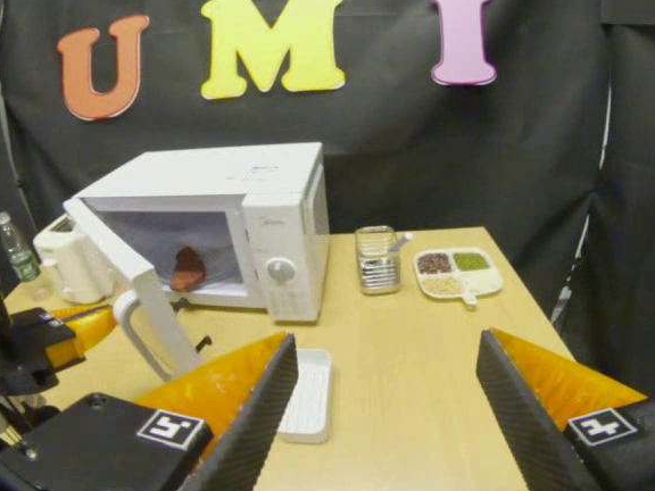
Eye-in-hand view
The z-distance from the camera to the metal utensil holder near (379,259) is 653 mm.
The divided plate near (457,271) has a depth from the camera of 675 mm.
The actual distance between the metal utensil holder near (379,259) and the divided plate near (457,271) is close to 161 mm.
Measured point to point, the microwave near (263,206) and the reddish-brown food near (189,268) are 303 mm apart.
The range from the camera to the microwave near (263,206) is 469 mm.
